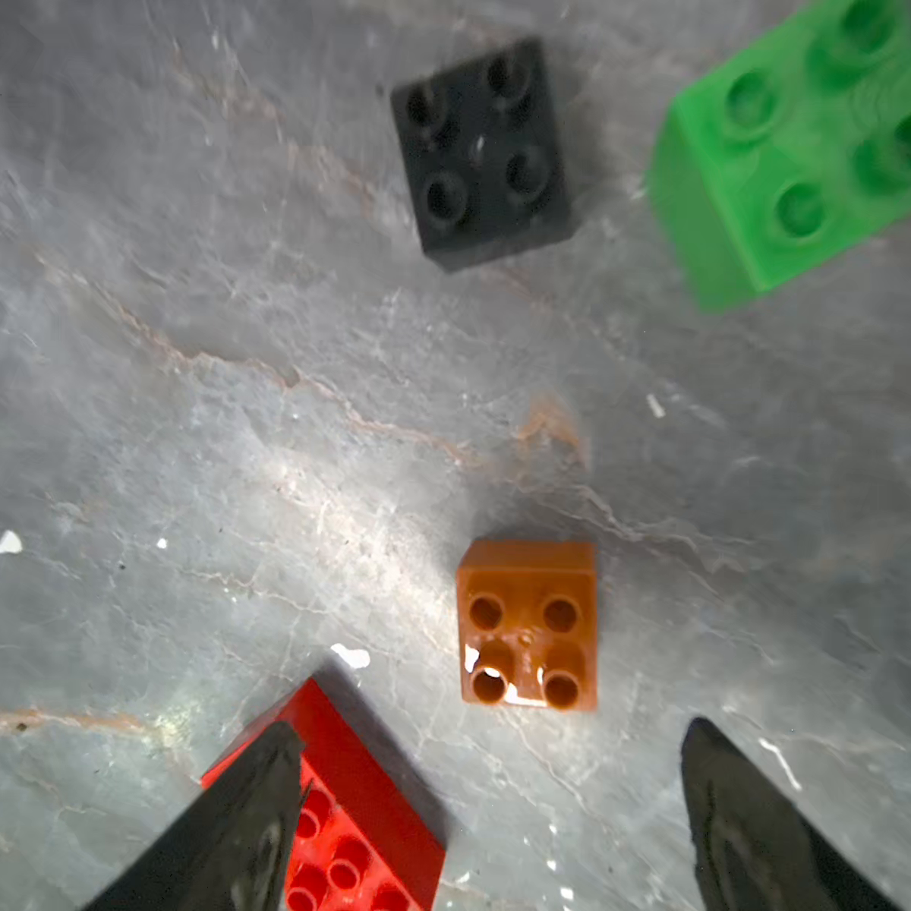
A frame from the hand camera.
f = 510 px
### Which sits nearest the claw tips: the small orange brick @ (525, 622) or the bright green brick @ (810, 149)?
Pretty sure it's the small orange brick.

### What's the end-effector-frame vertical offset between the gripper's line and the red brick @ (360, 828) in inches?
Around 2.1 inches down, I think.

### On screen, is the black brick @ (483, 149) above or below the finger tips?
In the camera image, the black brick @ (483, 149) is above the finger tips.

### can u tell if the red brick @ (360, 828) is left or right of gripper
I'd say left.

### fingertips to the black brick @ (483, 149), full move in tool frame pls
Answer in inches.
The TCP reaches the black brick @ (483, 149) after a tool-frame translation of 0.1 inches left, 3.7 inches up and 2.1 inches forward.

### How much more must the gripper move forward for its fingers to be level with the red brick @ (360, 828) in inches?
Approximately 0.6 inches.

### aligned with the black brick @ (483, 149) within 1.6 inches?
No

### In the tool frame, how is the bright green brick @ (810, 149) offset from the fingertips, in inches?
The gripper should go 1.8 inches right, 3.6 inches up and 0.9 inches forward.

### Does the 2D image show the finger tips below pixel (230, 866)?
No.

